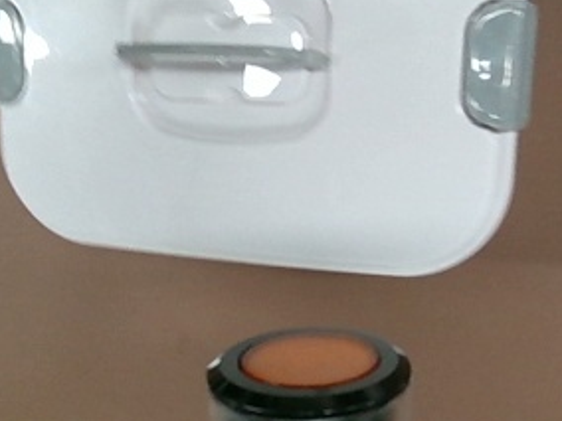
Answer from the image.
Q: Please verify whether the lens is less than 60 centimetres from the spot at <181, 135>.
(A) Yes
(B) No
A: (A)
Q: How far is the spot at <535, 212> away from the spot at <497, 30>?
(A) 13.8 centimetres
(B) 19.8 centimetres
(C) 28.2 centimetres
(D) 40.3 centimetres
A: (B)
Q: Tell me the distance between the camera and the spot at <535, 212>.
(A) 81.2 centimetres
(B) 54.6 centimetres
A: (B)
